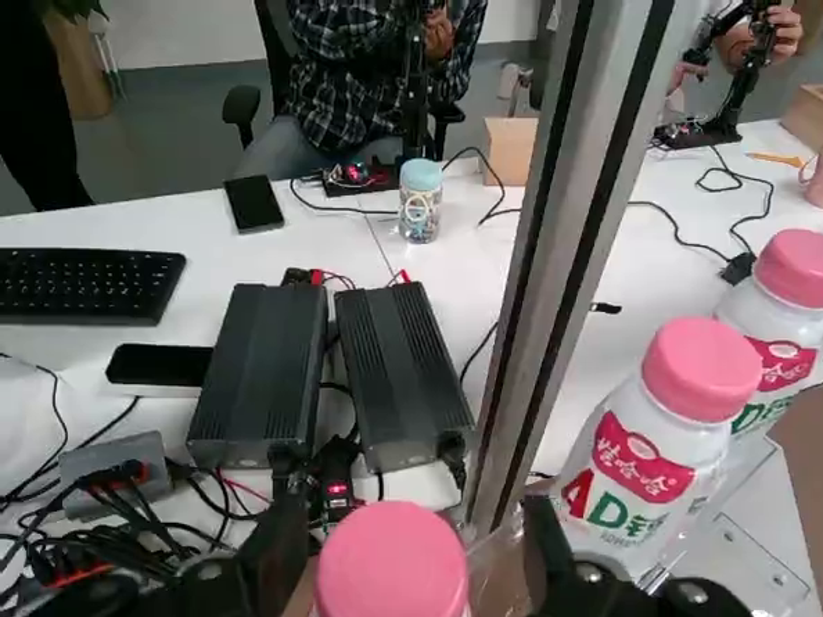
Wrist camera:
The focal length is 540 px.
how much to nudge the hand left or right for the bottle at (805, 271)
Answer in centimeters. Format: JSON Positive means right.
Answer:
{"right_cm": 16.7}
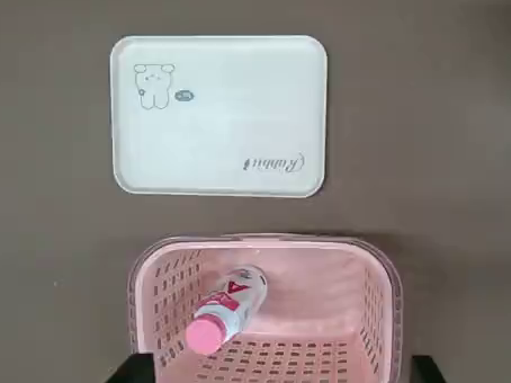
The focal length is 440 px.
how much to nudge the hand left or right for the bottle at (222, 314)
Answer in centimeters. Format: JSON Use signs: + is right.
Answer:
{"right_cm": -9.0}
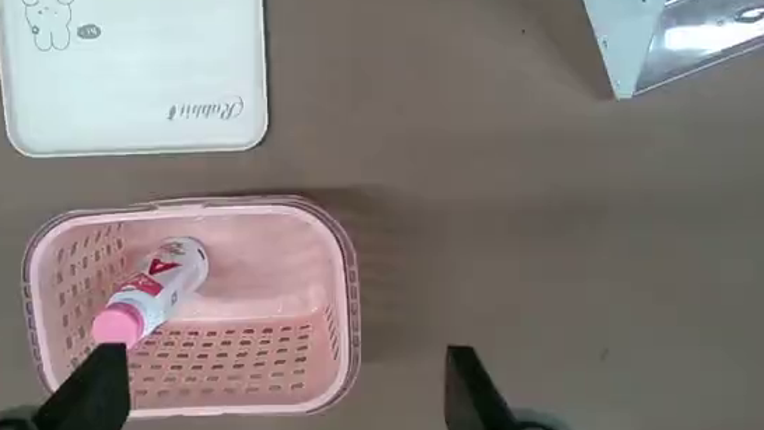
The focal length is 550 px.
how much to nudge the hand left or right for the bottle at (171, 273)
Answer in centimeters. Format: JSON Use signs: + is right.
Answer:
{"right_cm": -14.5}
